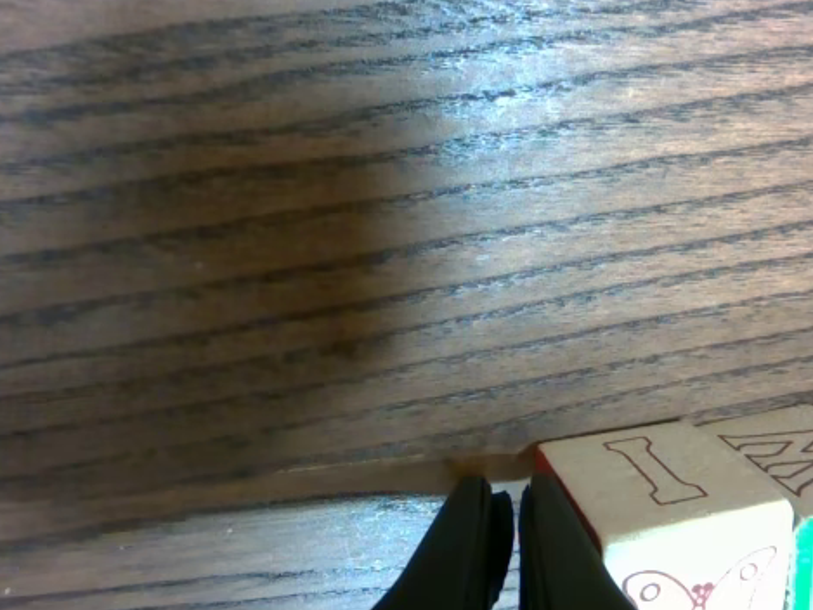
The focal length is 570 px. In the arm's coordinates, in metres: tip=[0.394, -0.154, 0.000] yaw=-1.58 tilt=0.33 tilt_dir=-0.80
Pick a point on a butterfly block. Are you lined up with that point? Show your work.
Butterfly block: pixel (689, 520)
Where the gripper would land: (477, 482)
Error right in the image ≈ 0.024 m
Error up in the image ≈ 0.007 m, ignoring height (the point only appears below the landing spot because of the viewpoint)
Image right, in the arm's axes = (cos(yaw), sin(yaw)) = (cos(-1.58), sin(-1.58)) = (-0.009, -1.000)
Image up, in the arm's axes = (-sin(yaw), cos(yaw)) = (1.000, -0.009)
Move = error right × image right + error up × image up = 0.024 × (-0.009, -1.000) + 0.007 × (1.000, -0.009) = (0.007, -0.024) m
Target = tip + move = (0.394, -0.154) + (0.007, -0.024) = (0.401, -0.178) m
Distance to move = √(0.007² + (-0.024)²) = 0.025 m
Lined up (within 0.02 m)? 0.025 ≥ 0.02, so no
